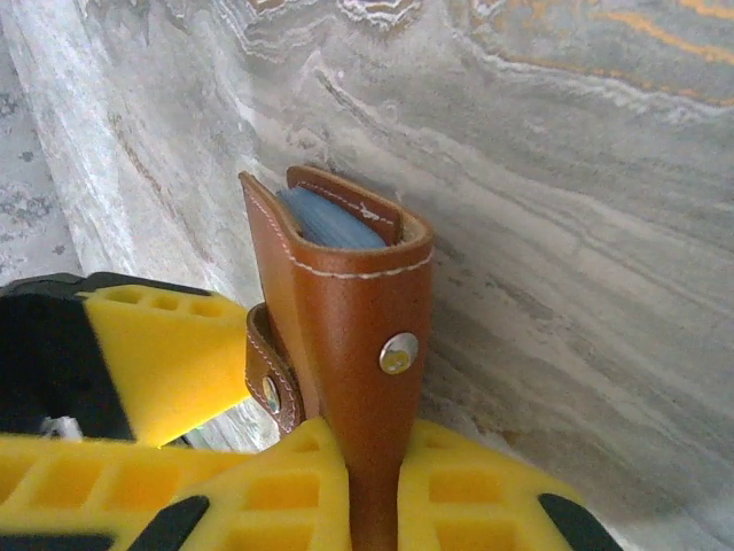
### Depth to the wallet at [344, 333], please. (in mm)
about 62 mm

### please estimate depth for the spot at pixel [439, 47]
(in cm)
about 7.8 cm

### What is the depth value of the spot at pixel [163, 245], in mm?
about 246 mm

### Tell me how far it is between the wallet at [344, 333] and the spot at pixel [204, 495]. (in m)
about 0.031 m

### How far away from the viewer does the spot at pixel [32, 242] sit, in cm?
about 51.1 cm

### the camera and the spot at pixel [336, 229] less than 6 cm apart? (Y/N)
N

